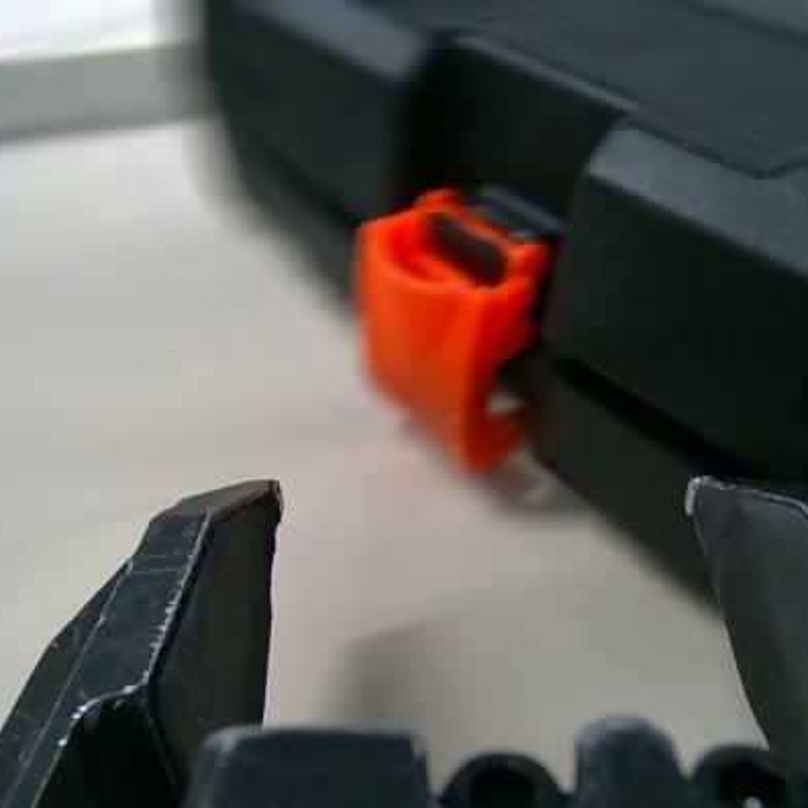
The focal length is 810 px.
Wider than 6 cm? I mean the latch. no
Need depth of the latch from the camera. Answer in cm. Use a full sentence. From where the picture was taken, the latch is about 11.8 cm away.
